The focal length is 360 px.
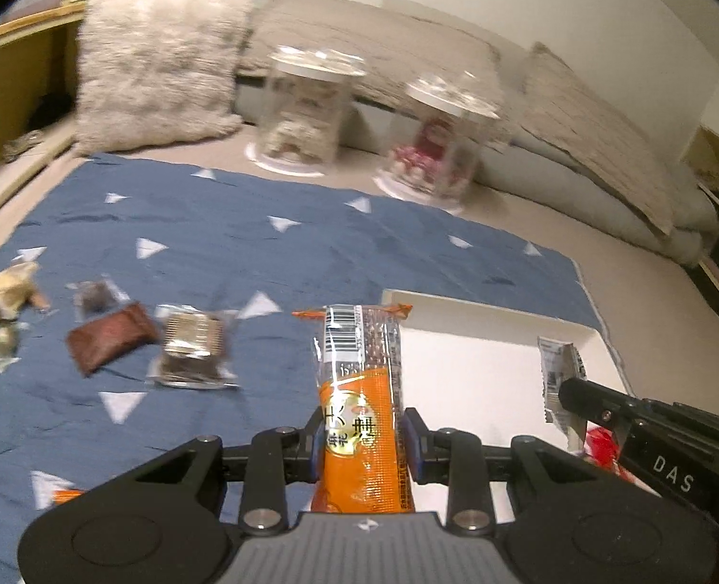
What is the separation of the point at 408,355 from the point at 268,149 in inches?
19.84

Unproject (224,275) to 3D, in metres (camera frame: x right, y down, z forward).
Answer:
(-0.159, -0.023, 0.400)

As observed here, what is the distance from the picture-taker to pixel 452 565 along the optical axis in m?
0.043

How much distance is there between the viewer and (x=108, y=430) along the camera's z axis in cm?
23.0

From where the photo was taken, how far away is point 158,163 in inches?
20.57

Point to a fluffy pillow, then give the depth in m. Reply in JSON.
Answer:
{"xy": [153, 70], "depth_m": 0.483}

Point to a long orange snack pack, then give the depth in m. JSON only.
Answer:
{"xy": [359, 394], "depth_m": 0.130}

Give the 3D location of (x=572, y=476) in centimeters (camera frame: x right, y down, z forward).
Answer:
(5.6, 4.7, 7.1)

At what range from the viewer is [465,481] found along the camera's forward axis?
2.77 inches

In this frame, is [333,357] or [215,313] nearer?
[333,357]

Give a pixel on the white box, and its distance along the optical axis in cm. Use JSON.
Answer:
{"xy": [487, 313], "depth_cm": 40.4}

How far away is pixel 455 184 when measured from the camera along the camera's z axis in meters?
0.684

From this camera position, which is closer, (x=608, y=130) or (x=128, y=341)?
(x=128, y=341)

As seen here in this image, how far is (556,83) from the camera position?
33.59 inches

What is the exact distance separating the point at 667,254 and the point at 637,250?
231 mm

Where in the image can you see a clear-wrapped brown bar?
[192,346]

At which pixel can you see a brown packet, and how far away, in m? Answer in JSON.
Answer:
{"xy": [111, 337], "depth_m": 0.279}

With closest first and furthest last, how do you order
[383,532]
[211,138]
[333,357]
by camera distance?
[383,532]
[333,357]
[211,138]

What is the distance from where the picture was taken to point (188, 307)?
0.353 metres

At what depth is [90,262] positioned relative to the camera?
340mm

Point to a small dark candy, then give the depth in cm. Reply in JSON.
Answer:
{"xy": [94, 297], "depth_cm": 30.1}

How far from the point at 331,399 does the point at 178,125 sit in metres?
0.690

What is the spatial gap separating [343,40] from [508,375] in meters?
0.803
